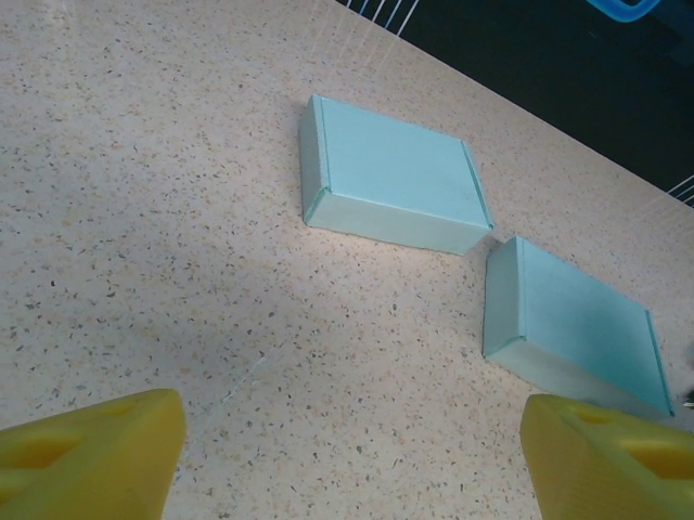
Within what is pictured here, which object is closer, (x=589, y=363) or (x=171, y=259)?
(x=171, y=259)

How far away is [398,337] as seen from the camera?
302 millimetres

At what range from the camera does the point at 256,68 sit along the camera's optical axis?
39.1 cm

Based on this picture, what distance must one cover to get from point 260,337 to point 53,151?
17.6 centimetres

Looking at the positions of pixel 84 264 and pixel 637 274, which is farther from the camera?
pixel 637 274

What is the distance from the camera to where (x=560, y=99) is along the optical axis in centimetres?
58.2

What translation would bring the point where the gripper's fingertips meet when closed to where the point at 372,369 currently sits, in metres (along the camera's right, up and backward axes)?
(0.016, -0.039, -0.186)

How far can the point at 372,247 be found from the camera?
0.34 metres

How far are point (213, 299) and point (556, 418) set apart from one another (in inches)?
8.52

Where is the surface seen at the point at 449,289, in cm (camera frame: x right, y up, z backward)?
(8.4, -2.5, -34.8)

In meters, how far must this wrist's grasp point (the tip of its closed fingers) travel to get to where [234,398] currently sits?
0.16

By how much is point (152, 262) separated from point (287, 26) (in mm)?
326

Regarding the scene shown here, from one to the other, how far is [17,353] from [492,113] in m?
0.55

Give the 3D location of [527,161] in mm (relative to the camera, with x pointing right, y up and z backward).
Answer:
(224, 121, -522)

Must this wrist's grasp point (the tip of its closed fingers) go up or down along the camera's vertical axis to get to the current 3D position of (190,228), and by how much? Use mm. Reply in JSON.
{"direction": "up", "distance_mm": 55}

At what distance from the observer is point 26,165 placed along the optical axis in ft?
0.83

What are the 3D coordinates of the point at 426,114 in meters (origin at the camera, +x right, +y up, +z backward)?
(0.091, 0.165, -0.478)

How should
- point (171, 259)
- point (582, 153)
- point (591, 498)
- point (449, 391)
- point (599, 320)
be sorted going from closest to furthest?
1. point (591, 498)
2. point (171, 259)
3. point (449, 391)
4. point (599, 320)
5. point (582, 153)

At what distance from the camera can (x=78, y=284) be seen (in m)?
0.23

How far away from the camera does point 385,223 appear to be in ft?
1.06

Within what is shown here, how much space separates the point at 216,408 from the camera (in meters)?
0.23

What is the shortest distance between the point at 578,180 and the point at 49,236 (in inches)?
22.89

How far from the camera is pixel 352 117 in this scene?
1.125 feet

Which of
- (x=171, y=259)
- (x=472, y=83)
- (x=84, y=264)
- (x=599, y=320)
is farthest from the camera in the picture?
(x=472, y=83)

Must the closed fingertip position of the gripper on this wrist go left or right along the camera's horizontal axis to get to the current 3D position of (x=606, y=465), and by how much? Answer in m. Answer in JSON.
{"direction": "right", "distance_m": 0.038}

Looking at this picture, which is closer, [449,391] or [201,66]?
[449,391]

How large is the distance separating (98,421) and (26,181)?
0.24 m
